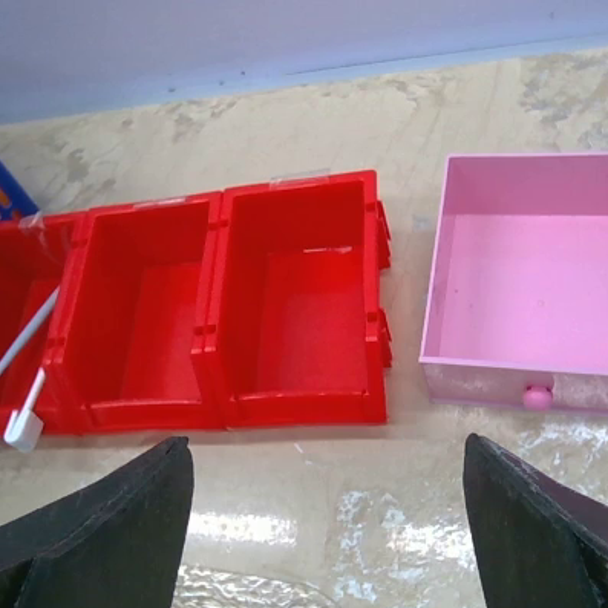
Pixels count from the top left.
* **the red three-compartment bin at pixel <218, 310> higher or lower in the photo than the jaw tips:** higher
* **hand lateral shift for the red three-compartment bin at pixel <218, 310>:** left 3.0 inches
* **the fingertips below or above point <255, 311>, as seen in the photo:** below
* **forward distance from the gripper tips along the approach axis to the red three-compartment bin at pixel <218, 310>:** 8.8 inches
